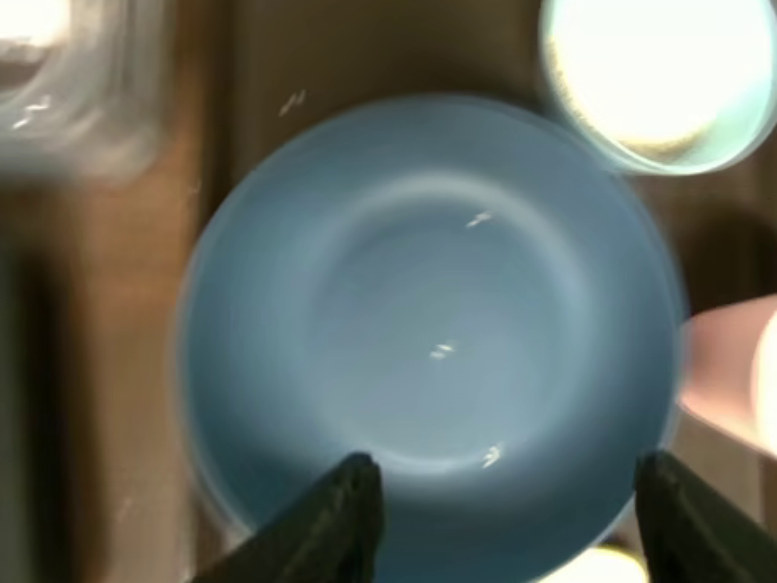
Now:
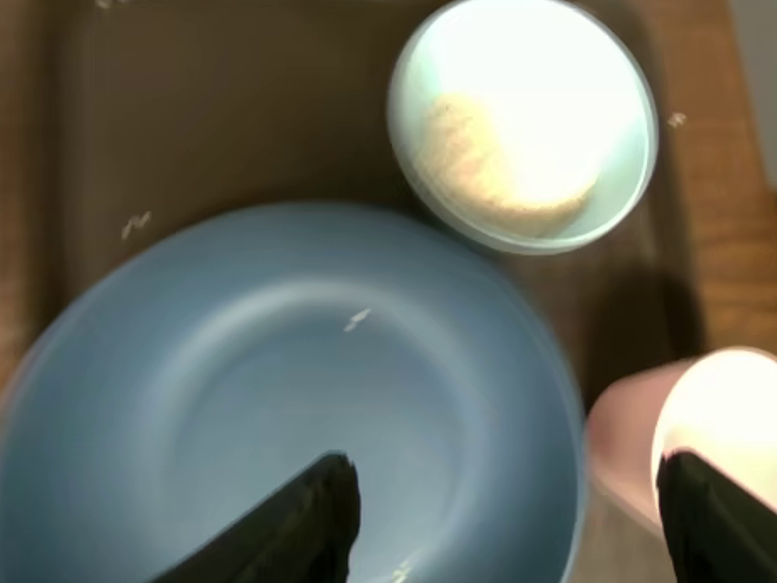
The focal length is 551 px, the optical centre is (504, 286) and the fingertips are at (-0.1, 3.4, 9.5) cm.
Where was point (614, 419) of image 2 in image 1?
[712, 341]
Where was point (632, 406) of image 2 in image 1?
[730, 331]
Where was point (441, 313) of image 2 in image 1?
[560, 220]
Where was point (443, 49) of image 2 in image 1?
out of view
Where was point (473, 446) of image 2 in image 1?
[572, 350]
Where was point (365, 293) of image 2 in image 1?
[491, 191]
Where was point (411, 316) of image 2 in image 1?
[530, 218]
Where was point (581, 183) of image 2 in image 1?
[699, 123]
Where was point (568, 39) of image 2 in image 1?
out of view
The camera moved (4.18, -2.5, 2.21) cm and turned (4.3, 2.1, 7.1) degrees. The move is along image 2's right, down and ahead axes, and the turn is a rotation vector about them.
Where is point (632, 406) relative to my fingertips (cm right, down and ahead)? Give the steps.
Match in image 1: (730, 331)
Lens distortion: small
Corrected for the turn = (730, 331) rotated by (-4.3, -2.1, -7.1) degrees = (715, 345)
Parallax in x = 715 - 632 = 83 px
Pixels from centre = 715 - 504 = 211 px
Depth = (focal length × move right - pixels from centre × move ahead) / parallax = (551 × 4.18 - 211 × 2.21) / 83 = (2303.18 - 466.31) / 83 = 1836.87 / 83 = 22.1 cm
Right of the camera = (x - centre x) × depth / focal length = (632 - 504) × 22.1 / 551 = 5.1 cm
Down from the camera = (y - centre y) × depth / focal length = (406 - 286) × 22.1 / 551 = 4.8 cm
From the fingertips = (right, down, depth) - fingertips = (5.1, 4.8, 22.1) - (-0.1, 3.4, 9.5) = (5.2, 1.4, 12.6) cm
Is that point where the fingertips would close? no
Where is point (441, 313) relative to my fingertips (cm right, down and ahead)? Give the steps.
Match in image 1: (560, 220)
Lens distortion: small
Corrected for the turn = (560, 220) rotated by (-4.3, -2.1, -7.1) degrees = (533, 257)
Parallax in x = 533 - 441 = 92 px
Pixels from centre = 533 - 504 = 29 px
Depth = (focal length × move right - pixels from centre × move ahead) / parallax = (551 × 4.18 - 29 × 2.21) / 92 = (2303.18 - 64.09) / 92 = 2239.09 / 92 = 24.3 cm
Right of the camera = (x - centre x) × depth / focal length = (441 - 504) × 24.3 / 551 = -2.8 cm
Down from the camera = (y - centre y) × depth / focal length = (313 - 286) × 24.3 / 551 = 1.2 cm
From the fingertips = (right, down, depth) - fingertips = (-2.8, 1.2, 24.3) - (-0.1, 3.4, 9.5) = (-2.7, -2.2, 14.8) cm
Is that point where the fingertips would close? no
